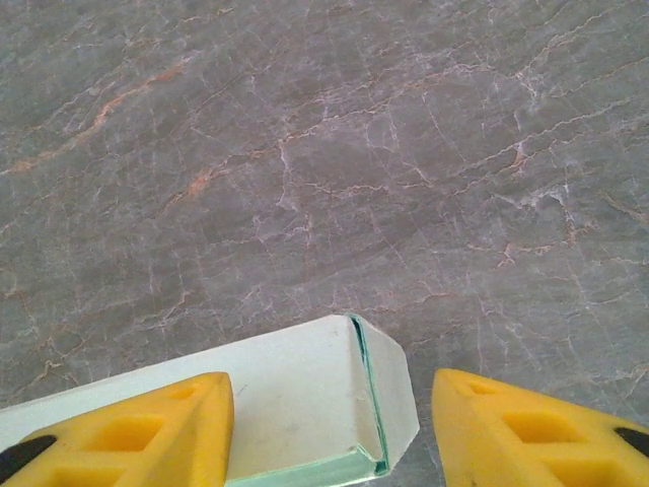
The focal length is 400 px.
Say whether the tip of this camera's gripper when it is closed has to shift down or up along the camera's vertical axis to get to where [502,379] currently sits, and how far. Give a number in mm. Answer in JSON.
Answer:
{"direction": "down", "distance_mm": 31}

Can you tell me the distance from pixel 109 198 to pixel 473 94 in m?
0.250

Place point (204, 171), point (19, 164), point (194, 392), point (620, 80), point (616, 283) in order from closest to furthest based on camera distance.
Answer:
point (194, 392) < point (616, 283) < point (620, 80) < point (204, 171) < point (19, 164)

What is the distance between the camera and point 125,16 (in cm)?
32.5

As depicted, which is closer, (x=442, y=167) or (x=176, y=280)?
(x=442, y=167)

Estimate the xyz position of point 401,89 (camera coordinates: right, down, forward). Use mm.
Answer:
(44, -92, 241)

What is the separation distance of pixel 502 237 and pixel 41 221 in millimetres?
315

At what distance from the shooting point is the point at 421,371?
0.197 metres

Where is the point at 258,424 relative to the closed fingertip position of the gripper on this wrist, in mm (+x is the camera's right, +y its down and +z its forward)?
(-18, 10, 4)

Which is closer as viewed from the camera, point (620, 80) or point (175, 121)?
point (620, 80)

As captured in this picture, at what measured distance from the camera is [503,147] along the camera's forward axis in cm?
21.5

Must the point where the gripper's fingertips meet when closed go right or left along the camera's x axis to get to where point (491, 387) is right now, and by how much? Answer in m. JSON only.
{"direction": "right", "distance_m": 0.033}

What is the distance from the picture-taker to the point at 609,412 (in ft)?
0.567

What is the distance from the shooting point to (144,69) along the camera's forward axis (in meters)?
0.303

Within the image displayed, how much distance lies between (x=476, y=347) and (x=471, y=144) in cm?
11.0

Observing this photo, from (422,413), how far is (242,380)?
120mm

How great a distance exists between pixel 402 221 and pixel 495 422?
15.9cm

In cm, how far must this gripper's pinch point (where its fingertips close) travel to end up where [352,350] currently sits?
1.2

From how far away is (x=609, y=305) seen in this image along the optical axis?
0.183 meters

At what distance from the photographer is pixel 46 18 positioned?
1.153 ft

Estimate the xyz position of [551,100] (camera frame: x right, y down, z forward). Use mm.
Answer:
(122, -76, 215)

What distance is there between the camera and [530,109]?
0.712ft

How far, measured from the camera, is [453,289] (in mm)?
203

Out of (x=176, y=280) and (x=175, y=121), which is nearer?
(x=176, y=280)

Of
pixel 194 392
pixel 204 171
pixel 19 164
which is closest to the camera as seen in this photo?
pixel 194 392

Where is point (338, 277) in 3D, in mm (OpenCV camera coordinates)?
(5, 21, 221)
